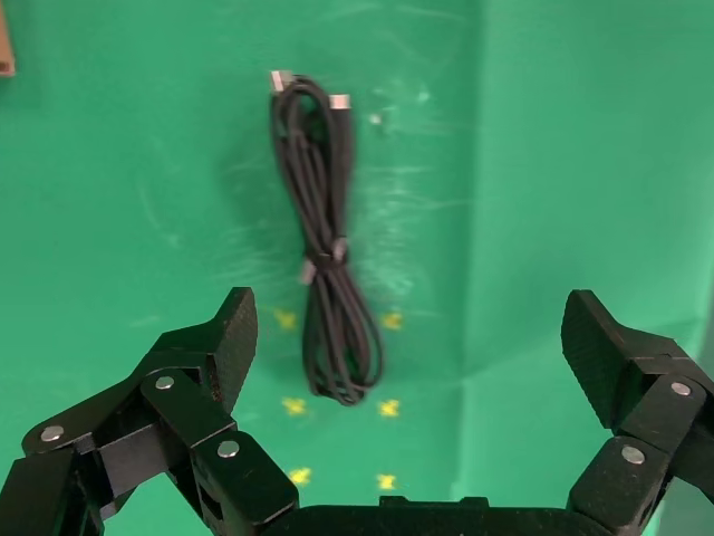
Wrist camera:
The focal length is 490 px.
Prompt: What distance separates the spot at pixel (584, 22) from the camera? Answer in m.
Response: Approximately 0.234 m

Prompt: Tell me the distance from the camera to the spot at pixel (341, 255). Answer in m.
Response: Approximately 0.263 m

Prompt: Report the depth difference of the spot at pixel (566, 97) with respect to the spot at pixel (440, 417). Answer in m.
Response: Approximately -0.059 m

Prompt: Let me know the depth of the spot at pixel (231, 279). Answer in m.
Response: Approximately 0.281 m

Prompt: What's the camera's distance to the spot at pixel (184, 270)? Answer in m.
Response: Approximately 0.281 m

